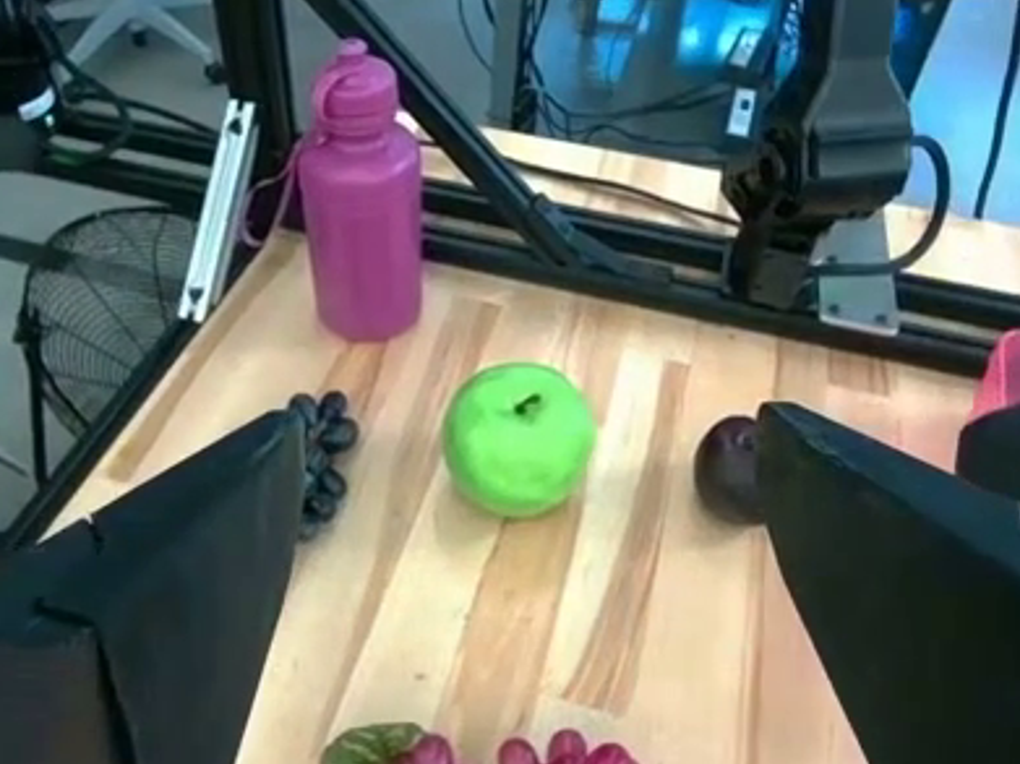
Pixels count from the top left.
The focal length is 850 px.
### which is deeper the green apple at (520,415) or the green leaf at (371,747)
the green apple

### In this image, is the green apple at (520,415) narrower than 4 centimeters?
no

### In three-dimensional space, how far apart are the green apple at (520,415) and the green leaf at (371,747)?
16.7 centimeters

